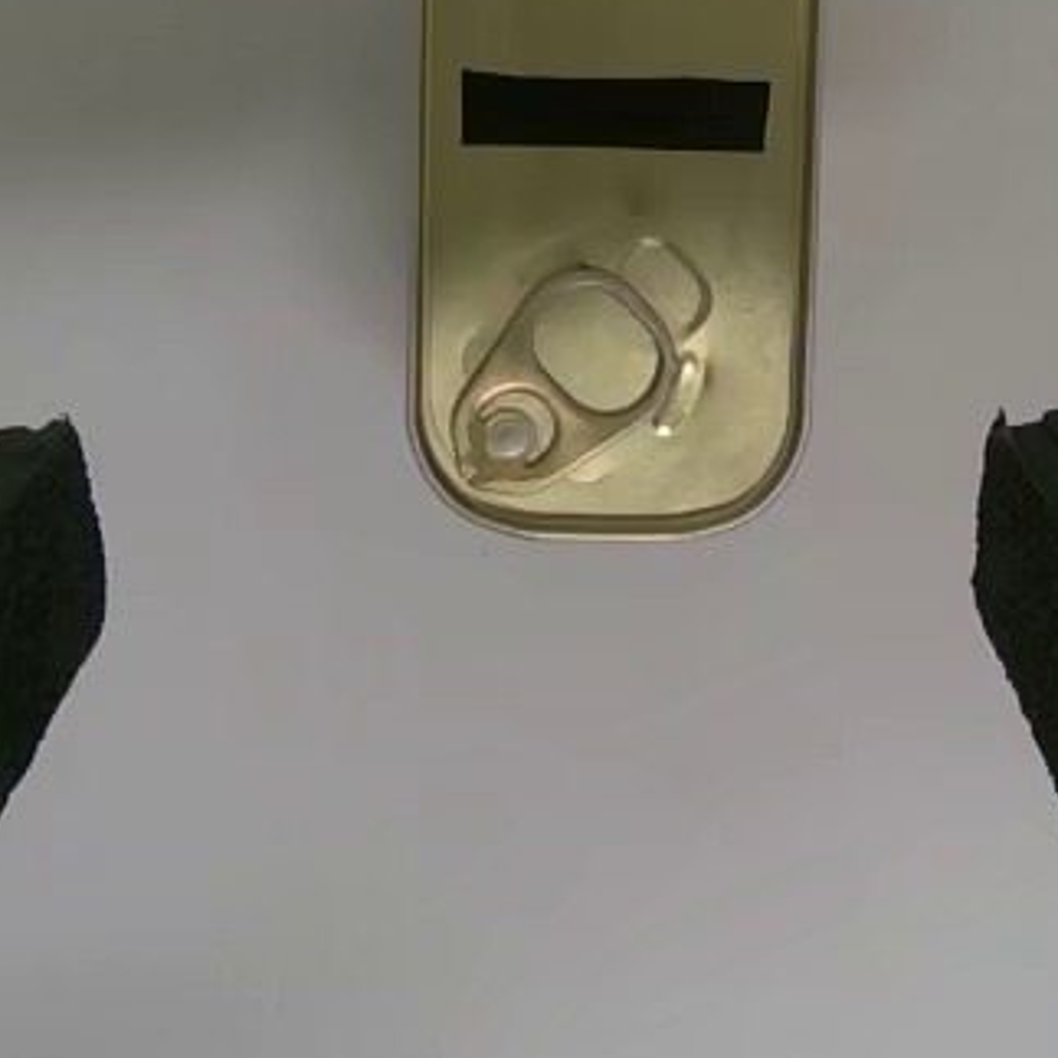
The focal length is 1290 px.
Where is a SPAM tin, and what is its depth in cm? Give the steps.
Position in the image: (617, 211)
Endpoints: (419, 165), (809, 176)
Size in the image = √((809 - 419)² + (176 - 165)²) = 390 px
Physical size ≈ 5.5 cm
Depth = focal length × physical size / size in the image = 1290 × 5.5 / 390 = 18.2 cm
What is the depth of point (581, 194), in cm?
18.0
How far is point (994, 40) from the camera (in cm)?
23.2
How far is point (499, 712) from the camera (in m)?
0.23
